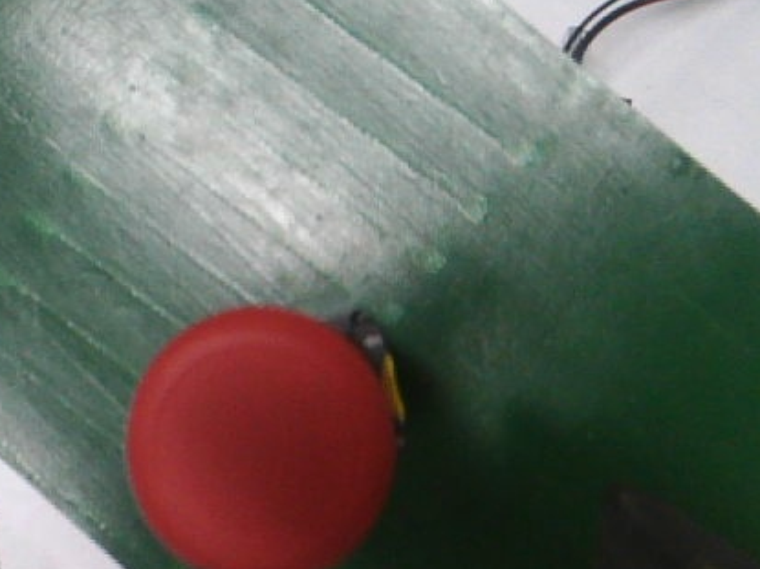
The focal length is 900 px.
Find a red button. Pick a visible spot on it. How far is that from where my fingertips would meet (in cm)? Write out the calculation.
Where the fingertips would meet: at (306, 568), depth ≈ 11.7 cm
Red button: at (260, 427), depth ≈ 12.2 cm
Ahead = object depth - fingertip depth = 12.2 - 11.7 = 0.5 cm
Right of the fingertips ≈ -0.6 cm
Down from the fingertips ≈ -1.8 cm
Total distance = √(ahead² + right² + down²) = √(0.5² + (-0.6)² + (-1.8)²) = 2.0 cm
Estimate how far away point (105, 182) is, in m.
0.19
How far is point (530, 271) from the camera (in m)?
0.19
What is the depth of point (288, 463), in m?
0.12
